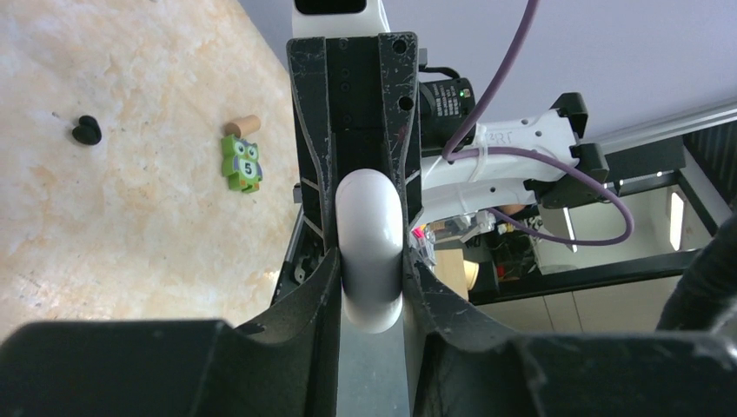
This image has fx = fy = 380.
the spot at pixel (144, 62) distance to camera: 41 cm
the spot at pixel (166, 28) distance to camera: 45 cm
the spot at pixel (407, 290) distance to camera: 11 cm
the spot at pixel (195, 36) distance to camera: 49 cm
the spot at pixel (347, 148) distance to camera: 22 cm
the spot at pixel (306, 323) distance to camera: 8 cm
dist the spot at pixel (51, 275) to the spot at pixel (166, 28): 32 cm
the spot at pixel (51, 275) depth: 29 cm
